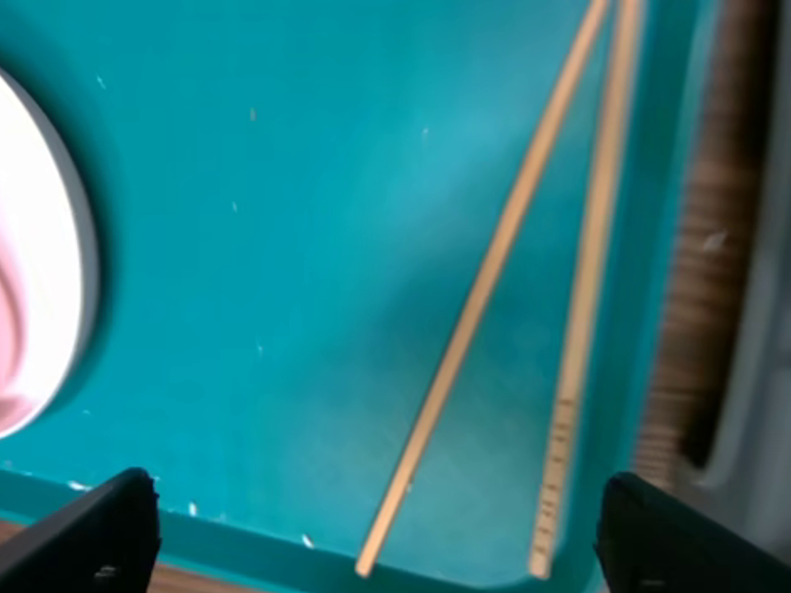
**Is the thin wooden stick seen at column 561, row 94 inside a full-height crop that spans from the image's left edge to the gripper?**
No

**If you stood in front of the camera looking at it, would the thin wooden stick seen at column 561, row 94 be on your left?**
Yes

